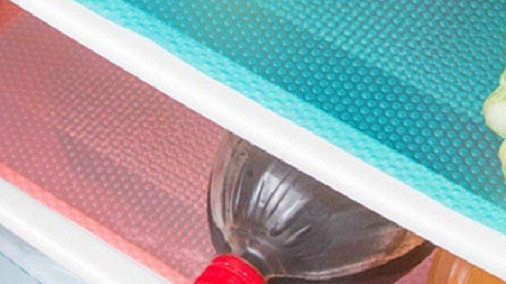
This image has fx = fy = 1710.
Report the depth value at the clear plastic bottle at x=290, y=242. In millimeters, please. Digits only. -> 698
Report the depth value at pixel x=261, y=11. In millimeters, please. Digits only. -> 646
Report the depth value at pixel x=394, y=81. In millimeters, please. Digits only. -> 622
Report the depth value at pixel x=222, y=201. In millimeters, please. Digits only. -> 721
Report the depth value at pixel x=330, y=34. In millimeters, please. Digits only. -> 635
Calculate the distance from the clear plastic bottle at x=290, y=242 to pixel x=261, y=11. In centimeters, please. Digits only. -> 10.9
